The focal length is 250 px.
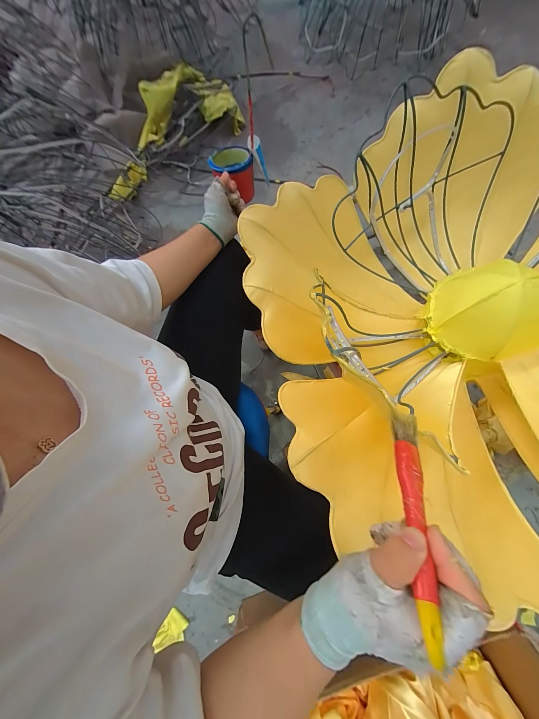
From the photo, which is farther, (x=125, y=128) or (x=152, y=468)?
(x=125, y=128)

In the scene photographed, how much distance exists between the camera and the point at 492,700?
1.824ft

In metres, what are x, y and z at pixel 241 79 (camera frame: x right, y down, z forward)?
(-0.108, -1.082, 0.960)

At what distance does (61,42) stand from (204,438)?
1.801 m

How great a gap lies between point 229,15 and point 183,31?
21.1cm

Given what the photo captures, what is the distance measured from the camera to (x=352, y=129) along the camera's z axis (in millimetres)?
1028

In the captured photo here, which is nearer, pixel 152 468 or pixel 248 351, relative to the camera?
pixel 152 468

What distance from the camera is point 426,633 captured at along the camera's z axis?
148 mm

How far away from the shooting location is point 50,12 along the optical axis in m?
1.029

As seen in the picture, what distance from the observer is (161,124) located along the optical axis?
1.035m

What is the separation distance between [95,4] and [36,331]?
72.27 inches

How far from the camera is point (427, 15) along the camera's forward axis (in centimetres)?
89.5

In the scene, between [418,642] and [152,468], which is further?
[152,468]

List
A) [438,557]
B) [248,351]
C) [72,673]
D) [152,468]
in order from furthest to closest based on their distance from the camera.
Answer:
1. [248,351]
2. [152,468]
3. [438,557]
4. [72,673]

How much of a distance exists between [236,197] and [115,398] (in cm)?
43.0

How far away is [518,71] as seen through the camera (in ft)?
1.422

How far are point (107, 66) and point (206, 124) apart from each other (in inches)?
22.79

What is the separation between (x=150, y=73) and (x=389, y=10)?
965mm

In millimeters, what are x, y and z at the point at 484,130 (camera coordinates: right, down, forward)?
(363, -387, 421)

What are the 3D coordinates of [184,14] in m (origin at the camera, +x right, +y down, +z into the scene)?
(-0.367, -1.484, 1.069)

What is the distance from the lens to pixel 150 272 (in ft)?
1.324

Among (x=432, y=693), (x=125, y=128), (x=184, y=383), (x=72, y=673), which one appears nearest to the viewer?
(x=72, y=673)

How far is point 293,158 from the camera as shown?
1001mm
